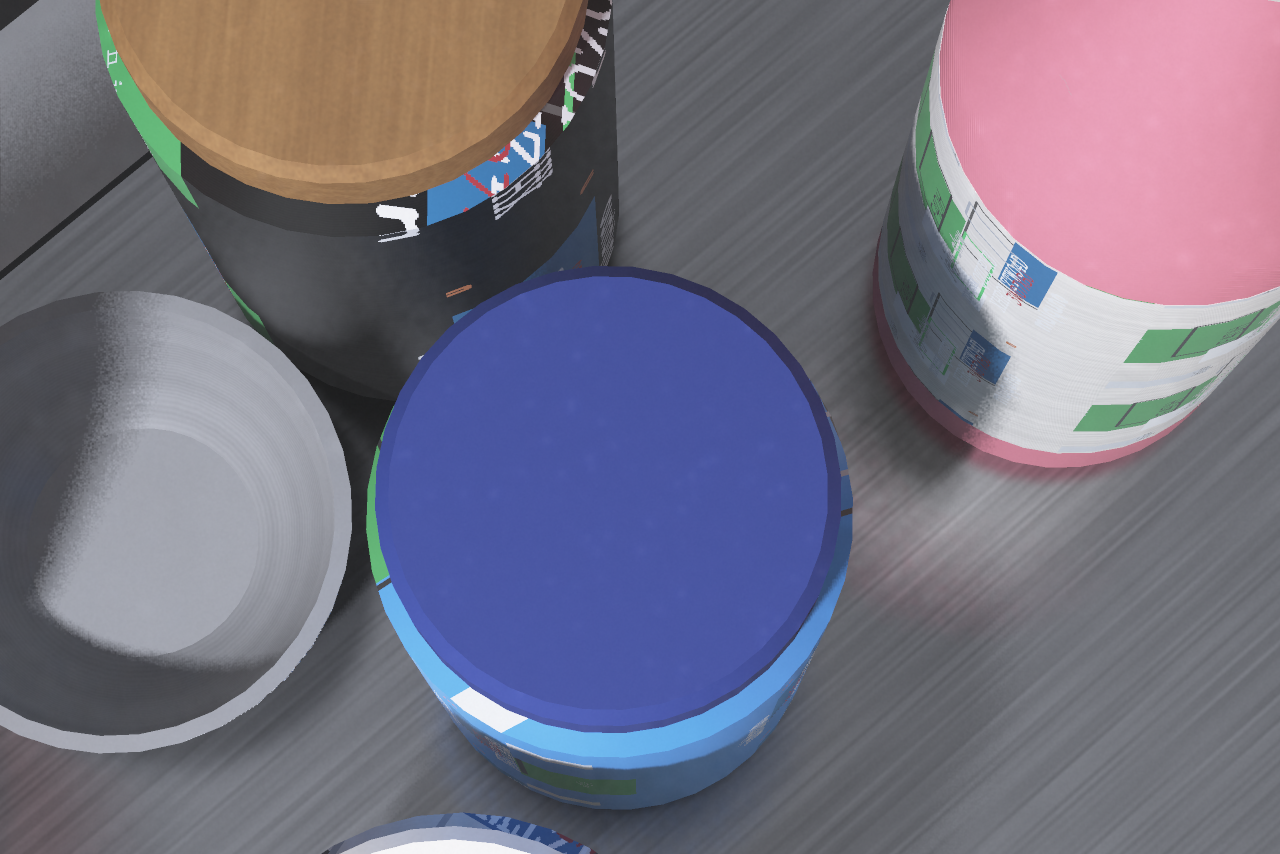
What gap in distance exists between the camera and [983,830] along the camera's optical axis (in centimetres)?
55.1

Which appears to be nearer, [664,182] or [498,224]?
[498,224]

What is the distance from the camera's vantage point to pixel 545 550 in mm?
419

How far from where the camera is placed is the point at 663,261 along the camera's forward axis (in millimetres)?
571

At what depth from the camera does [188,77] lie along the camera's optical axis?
0.424 metres

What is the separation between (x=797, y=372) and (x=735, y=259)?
0.486 ft

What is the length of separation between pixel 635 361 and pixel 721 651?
42 mm

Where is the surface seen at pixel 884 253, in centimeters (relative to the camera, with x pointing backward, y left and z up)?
(-54.1, -4.3, 3.1)

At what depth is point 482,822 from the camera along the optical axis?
45.0 centimetres

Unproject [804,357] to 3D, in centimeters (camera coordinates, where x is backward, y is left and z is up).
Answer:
(-56.7, -3.1, 1.3)

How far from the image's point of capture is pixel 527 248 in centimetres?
48.3

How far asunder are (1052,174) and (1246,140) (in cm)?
2.9

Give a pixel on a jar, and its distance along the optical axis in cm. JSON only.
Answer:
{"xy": [610, 532], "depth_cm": 41.9}

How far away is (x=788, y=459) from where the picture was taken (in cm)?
42.1

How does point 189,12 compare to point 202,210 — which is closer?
point 189,12

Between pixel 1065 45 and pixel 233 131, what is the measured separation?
115 mm

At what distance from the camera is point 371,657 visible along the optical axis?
0.557 m

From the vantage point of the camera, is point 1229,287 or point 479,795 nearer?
point 1229,287
